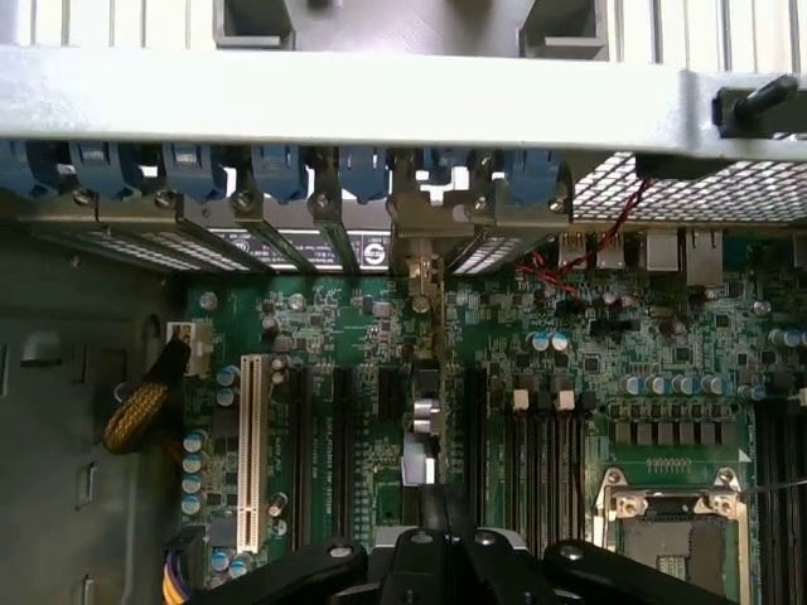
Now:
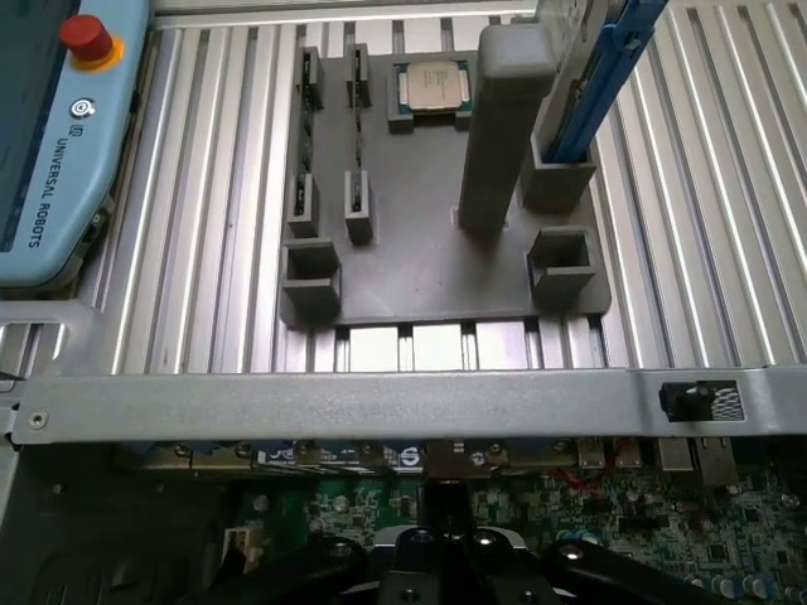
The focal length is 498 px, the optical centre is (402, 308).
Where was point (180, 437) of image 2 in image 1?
[50, 134]
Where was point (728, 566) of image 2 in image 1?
[690, 367]
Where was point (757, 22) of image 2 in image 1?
out of view
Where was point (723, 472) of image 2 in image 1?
[708, 273]
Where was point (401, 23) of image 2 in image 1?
out of view
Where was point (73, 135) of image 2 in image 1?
out of view
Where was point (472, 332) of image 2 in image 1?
hidden
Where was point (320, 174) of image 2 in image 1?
out of view
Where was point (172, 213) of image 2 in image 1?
out of view
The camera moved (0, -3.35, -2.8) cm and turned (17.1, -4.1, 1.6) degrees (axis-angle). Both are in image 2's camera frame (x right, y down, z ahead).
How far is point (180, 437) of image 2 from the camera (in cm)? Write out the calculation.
Match in image 1: (50, 134)
Lens distortion: small
With the camera's turn undone = (50, 134) rotated by (-17.1, 4.1, -1.6) degrees = (115, 302)
Shift in y = 302 − 437 = -135 px
Pixels from centre = 302 − 308 = -6 px
Depth = (focal length × move down − pixels from centre × move ahead) ÷ shift = (498 × (-3.35) − (-6) × (-2.8)) ÷ (-135) = (-1668.3 − 16.8) ÷ (-135) = -1685.1 ÷ (-135) = 12.5 cm
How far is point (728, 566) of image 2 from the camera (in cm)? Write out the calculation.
Match in image 1: (690, 367)
Lens distortion: small
With the camera's turn undone = (690, 367) rotated by (-17.1, 4.1, -1.6) degrees = (772, 525)
Shift in x = 772 − 728 = 44 px
Pixels from centre = 772 − 402 = 370 px
Depth = (focal length × move right − pixels from centre × move ahead) ÷ shift = (498 × 0 − 370 × (-2.8)) ÷ 44 = (0 − (-1036)) ÷ 44 = 1036 ÷ 44 = 23.5 cm
